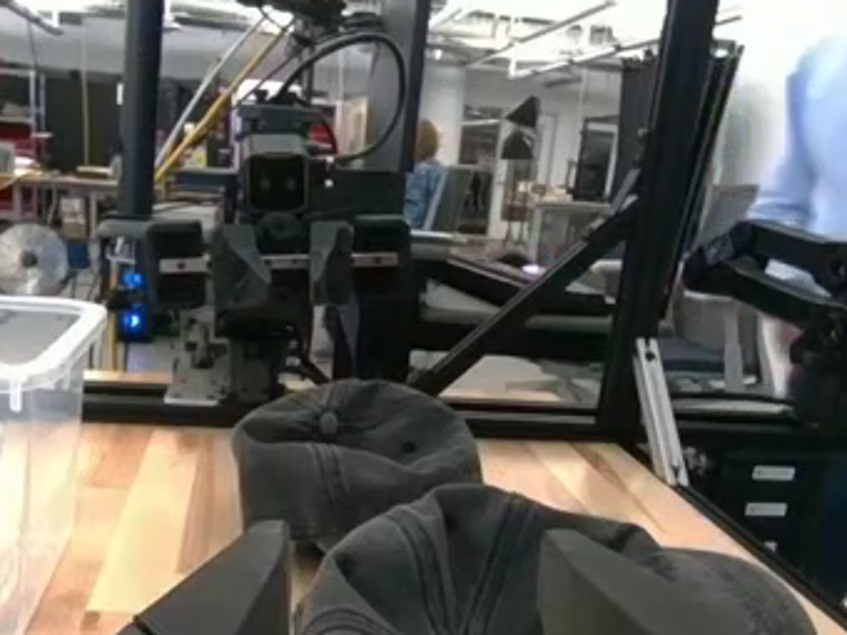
Relative to my fingers, the grey hat seen at <327, 484> is on my left.
